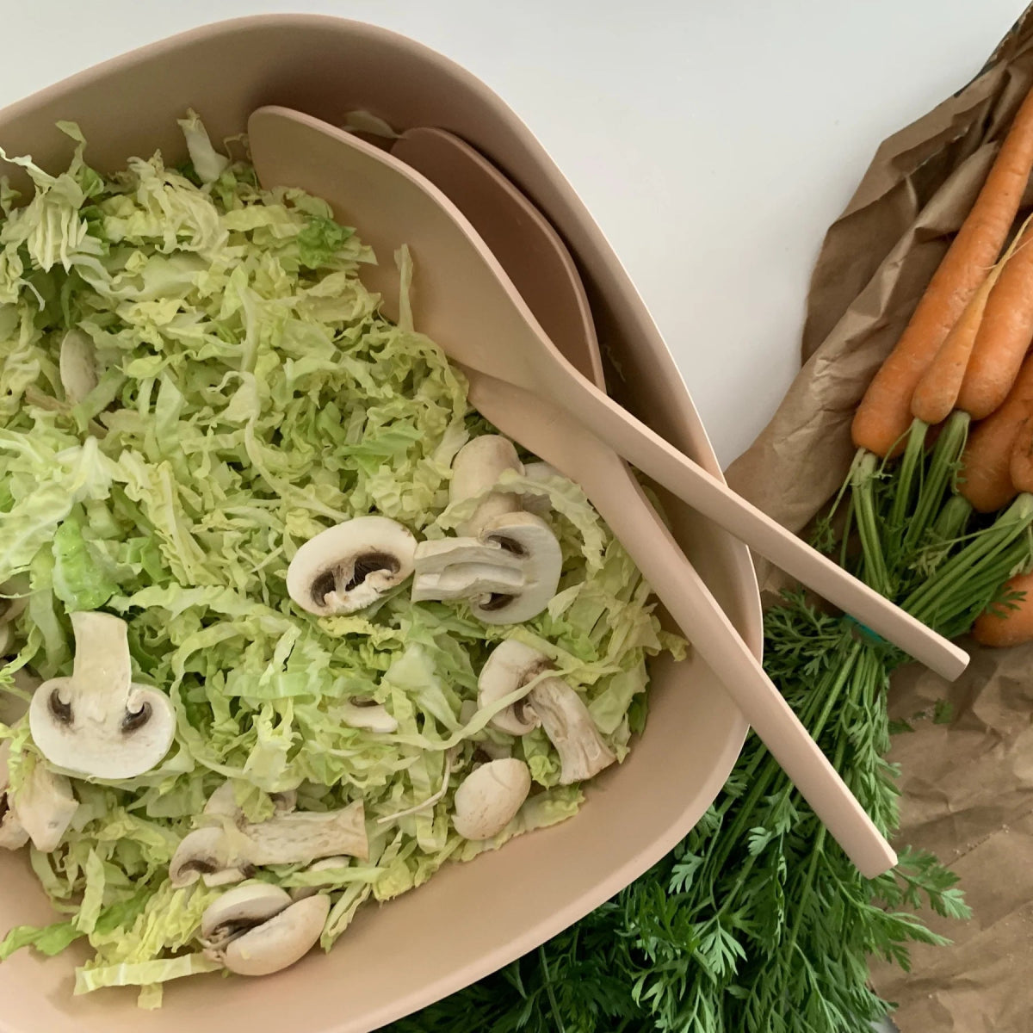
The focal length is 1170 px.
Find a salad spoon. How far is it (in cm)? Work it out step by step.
Pixel: (614, 479)
Edges: (423, 127), (867, 871)
Size in the image = sqrt((867 - 423)**2 + (871 - 127)**2) = 866 px
Real size ~ 27.4 cm
Depth = focal length * real size / size in the image = 1170 * 27.4 / 866 = 37.0 cm
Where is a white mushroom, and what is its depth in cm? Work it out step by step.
Pixel: (269, 844)
Edges: (169, 867), (365, 825)
Size in the image = sqrt((365 - 169)**2 + (867 - 825)**2) = 200 px
Real size ~ 6.7 cm
Depth = focal length * real size / size in the image = 1170 * 6.7 / 200 = 39.2 cm
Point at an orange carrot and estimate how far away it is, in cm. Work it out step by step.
Pixel: (950, 362)
Edges: (923, 420), (992, 273)
Size in the image = sqrt((992 - 923)**2 + (420 - 273)**2) = 162 px
Real size ~ 6.2 cm
Depth = focal length * real size / size in the image = 1170 * 6.2 / 162 = 44.8 cm
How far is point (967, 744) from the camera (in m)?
0.469
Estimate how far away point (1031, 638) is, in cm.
46.1
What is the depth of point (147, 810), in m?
0.392
